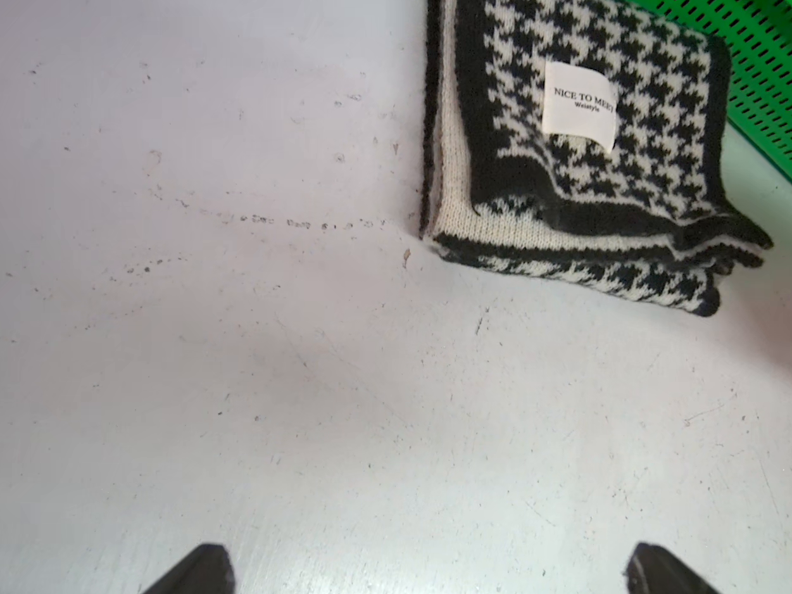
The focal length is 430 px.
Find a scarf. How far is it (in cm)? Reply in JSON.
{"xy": [575, 153], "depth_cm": 23.4}
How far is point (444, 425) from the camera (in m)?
0.232
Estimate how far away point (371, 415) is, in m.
0.221
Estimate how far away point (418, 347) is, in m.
0.235
